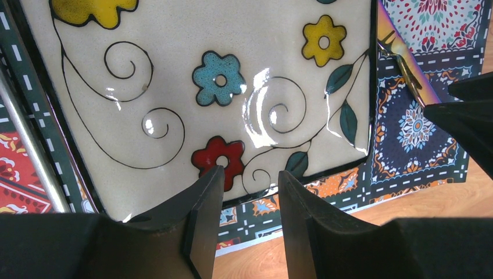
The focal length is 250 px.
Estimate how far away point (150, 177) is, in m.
0.168
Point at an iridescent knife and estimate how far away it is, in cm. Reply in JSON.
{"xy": [392, 46], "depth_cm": 20.5}
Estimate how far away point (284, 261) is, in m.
0.243
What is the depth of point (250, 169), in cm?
18.6
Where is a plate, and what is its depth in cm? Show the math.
Pixel: (199, 85)
Edge pixels: (61, 109), (374, 109)
Size in pixels = 374 - 61 = 313 px
True size ~ 21.3 cm
Distance = focal length * true size / size in pixels = 250 * 21.3 / 313 = 17.0 cm
